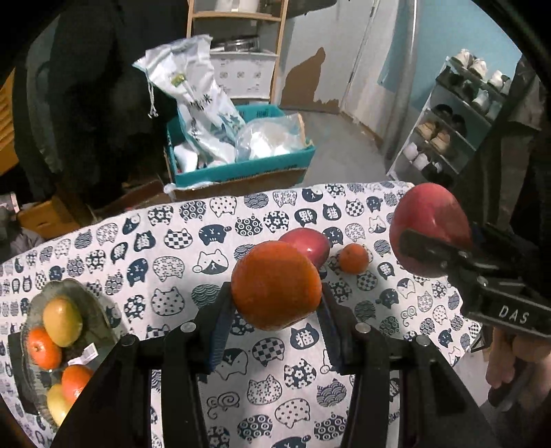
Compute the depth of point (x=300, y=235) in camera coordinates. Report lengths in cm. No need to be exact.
Its depth is about 26 centimeters.
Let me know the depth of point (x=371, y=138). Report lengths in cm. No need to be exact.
Close to 147 centimeters.
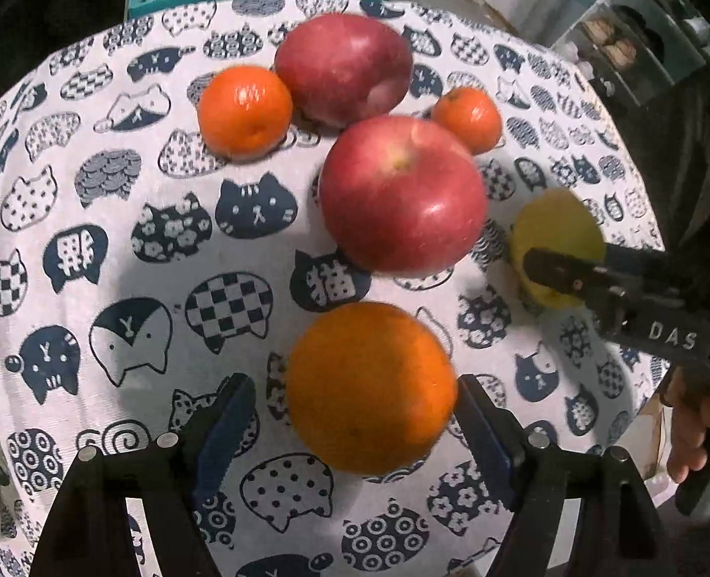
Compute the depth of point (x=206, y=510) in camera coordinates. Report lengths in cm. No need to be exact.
Its depth is about 10 centimeters.
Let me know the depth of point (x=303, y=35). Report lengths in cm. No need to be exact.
Close to 11 centimeters.
